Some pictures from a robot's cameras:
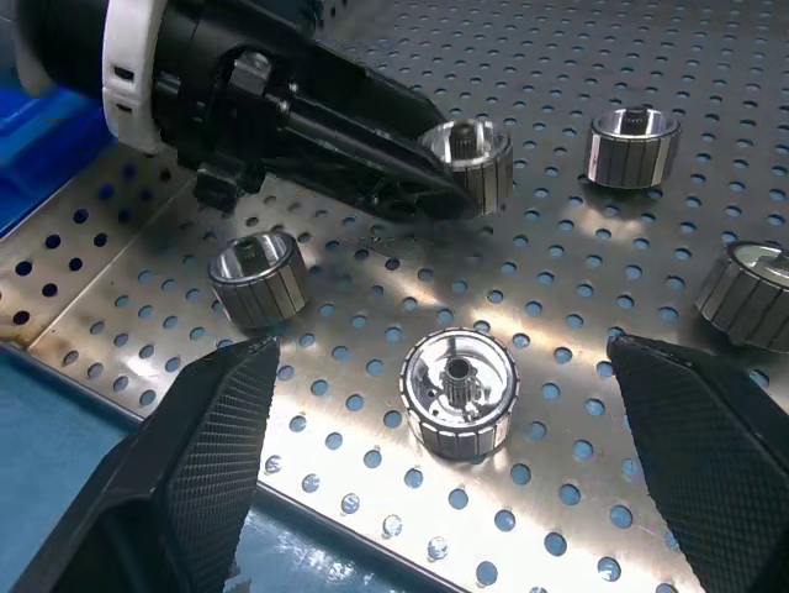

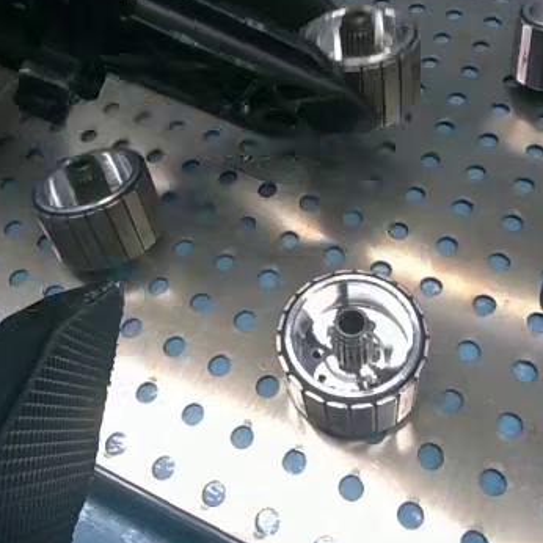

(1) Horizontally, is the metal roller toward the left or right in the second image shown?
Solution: left
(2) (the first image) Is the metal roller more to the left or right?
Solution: left
